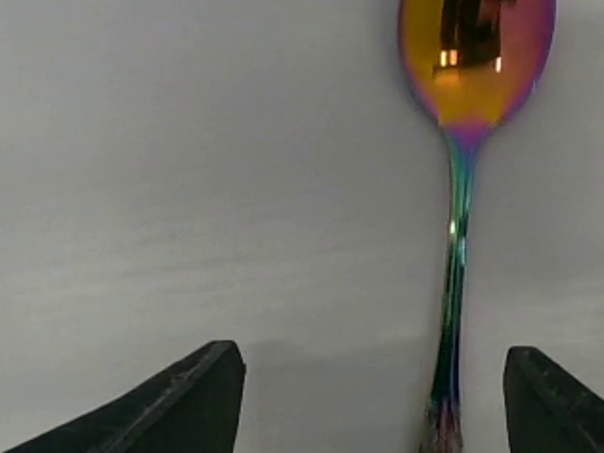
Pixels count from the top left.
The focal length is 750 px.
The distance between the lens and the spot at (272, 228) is 169 millimetres.
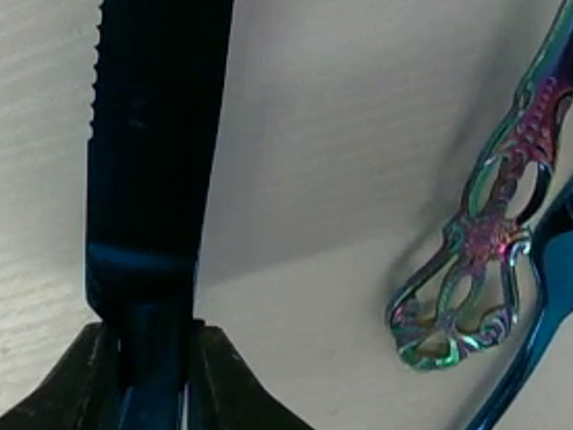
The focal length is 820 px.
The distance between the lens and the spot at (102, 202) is 124 millimetres.
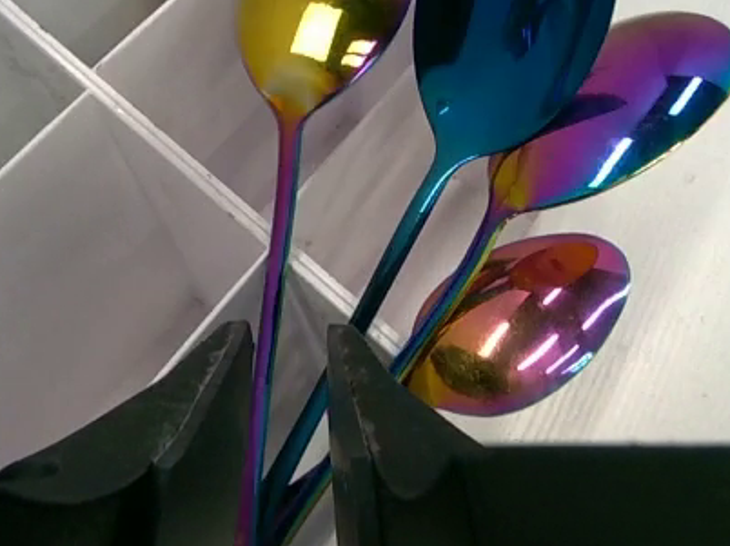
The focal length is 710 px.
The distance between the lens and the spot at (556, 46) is 131 millimetres.
